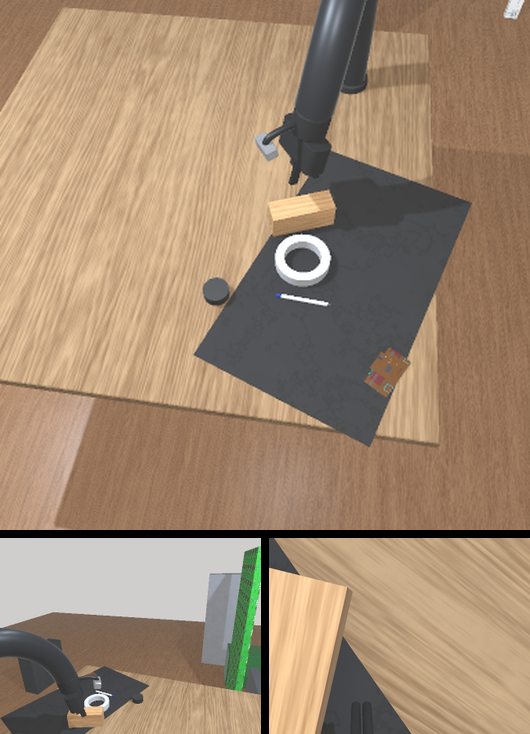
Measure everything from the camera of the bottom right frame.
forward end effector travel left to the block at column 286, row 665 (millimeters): 23
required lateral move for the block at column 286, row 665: left
